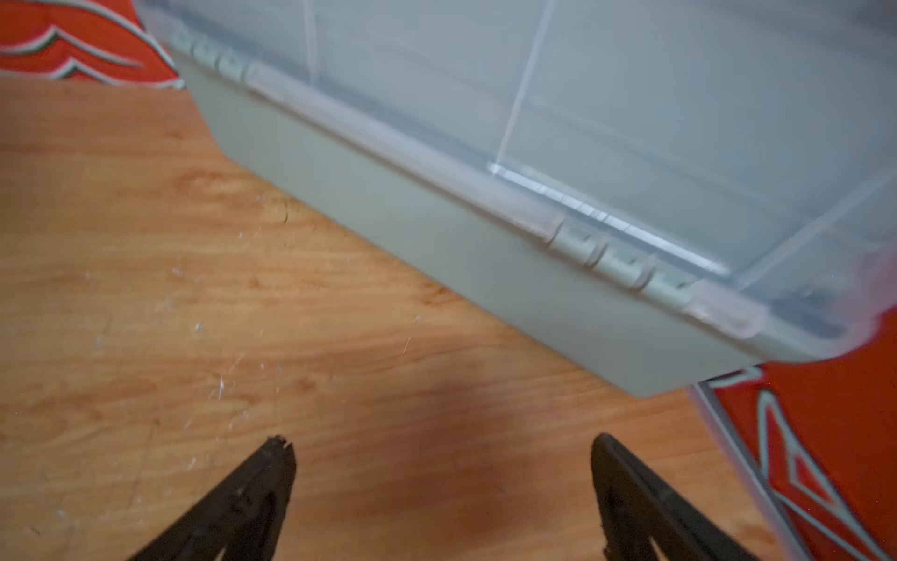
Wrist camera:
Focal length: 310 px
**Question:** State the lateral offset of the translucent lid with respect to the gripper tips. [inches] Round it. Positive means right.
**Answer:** 4

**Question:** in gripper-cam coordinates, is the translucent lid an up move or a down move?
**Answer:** up

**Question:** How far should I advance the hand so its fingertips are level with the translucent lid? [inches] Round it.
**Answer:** 2

